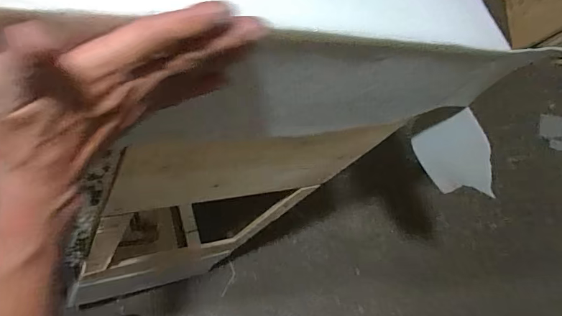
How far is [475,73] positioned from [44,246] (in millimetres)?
441

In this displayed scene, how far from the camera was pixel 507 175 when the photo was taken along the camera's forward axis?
1.293 meters

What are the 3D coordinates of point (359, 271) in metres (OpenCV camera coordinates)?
(0.231, 0.334, 1.211)

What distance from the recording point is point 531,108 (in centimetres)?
139.1

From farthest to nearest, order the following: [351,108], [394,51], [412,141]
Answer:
[412,141]
[351,108]
[394,51]

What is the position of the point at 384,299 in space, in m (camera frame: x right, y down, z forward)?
(0.290, 0.398, 1.164)

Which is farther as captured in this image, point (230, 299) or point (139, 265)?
point (230, 299)

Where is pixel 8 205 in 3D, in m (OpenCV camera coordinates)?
(-0.152, 0.027, 0.231)

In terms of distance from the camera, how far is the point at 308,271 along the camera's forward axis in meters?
1.207

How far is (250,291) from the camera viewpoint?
1.202 m

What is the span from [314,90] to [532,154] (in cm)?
123.1

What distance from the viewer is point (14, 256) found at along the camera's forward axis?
240 mm

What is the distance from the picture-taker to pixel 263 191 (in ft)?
2.019

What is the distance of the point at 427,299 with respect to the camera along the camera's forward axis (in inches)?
45.31

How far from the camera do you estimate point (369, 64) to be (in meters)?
0.362

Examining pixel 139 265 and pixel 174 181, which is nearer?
pixel 174 181

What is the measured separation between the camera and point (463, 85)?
0.479 m

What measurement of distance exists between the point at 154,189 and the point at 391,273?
90.8 centimetres

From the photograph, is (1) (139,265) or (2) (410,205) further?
(2) (410,205)

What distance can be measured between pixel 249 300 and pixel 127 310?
34.7 centimetres

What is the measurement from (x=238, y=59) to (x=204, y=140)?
0.145 metres

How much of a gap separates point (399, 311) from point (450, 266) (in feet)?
0.637

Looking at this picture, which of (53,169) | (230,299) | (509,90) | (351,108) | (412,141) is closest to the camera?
(53,169)
